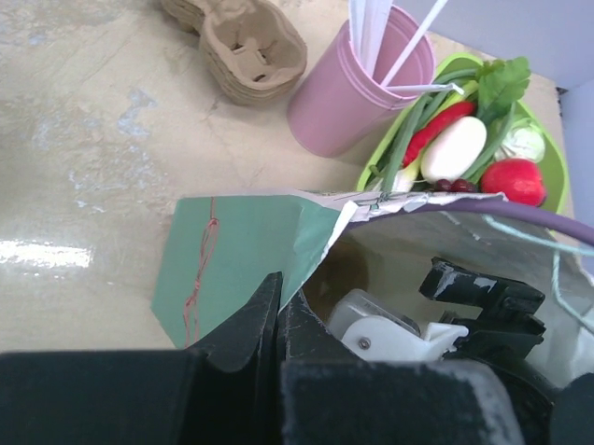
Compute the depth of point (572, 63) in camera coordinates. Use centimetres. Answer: Depth: 68.7 cm.
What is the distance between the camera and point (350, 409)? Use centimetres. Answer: 3.0 cm.
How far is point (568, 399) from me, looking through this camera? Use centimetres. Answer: Depth: 11.1 cm.
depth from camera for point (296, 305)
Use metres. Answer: Close to 0.107 m.
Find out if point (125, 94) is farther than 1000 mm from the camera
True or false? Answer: False
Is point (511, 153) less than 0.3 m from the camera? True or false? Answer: False
